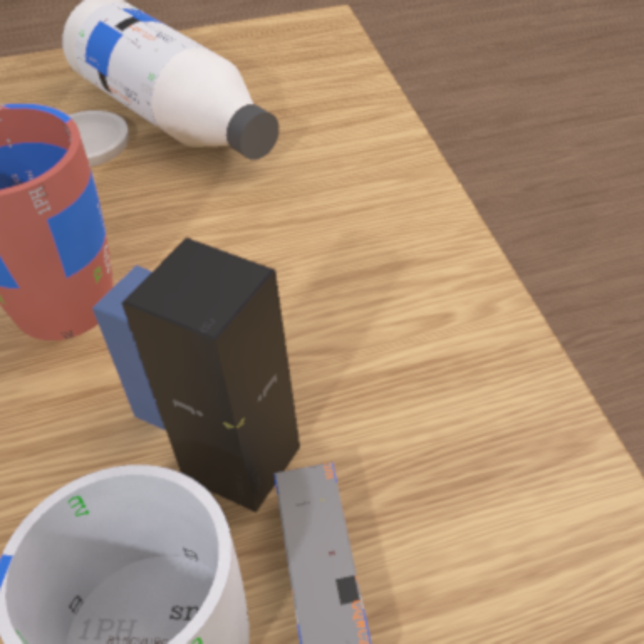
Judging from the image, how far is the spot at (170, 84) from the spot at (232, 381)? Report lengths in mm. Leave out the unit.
264
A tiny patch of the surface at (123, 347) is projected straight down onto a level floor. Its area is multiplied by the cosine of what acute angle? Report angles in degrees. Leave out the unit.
90
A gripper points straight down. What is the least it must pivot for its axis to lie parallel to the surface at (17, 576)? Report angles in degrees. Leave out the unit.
1
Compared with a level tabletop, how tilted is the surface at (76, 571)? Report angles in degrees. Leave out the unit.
88
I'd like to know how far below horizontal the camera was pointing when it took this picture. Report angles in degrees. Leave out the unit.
48
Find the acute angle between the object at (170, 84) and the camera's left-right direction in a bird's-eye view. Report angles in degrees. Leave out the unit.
46
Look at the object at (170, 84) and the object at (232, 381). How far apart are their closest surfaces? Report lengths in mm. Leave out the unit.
171
